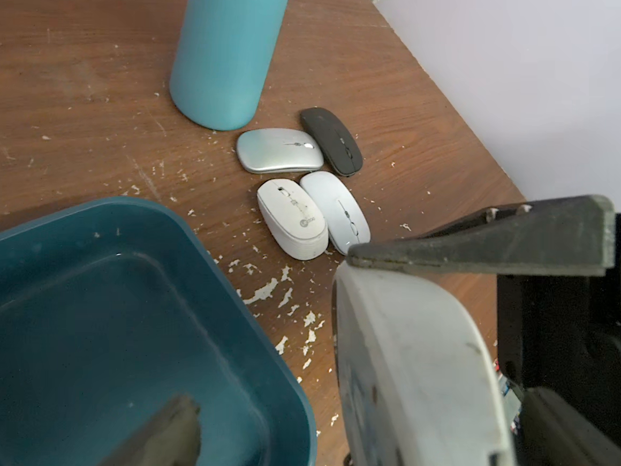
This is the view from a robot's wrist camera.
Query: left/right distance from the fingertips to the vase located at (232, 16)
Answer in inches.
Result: 4.2 in to the left
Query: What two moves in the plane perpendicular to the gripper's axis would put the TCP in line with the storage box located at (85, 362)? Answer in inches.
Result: 7.5 in to the left, then 4.8 in down
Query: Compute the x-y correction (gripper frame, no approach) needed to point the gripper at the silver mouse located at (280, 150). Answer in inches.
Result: 3.4 in to the left, then 2.0 in down
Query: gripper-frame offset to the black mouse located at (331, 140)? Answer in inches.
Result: 1.1 in to the left, then 2.2 in down, then 16.0 in forward
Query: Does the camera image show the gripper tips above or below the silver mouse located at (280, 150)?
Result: below
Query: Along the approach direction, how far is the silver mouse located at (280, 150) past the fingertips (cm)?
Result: 34.9 cm
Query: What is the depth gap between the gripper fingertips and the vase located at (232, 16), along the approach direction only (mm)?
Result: 294 mm
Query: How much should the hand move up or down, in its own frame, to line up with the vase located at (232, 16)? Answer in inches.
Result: 3.3 in up
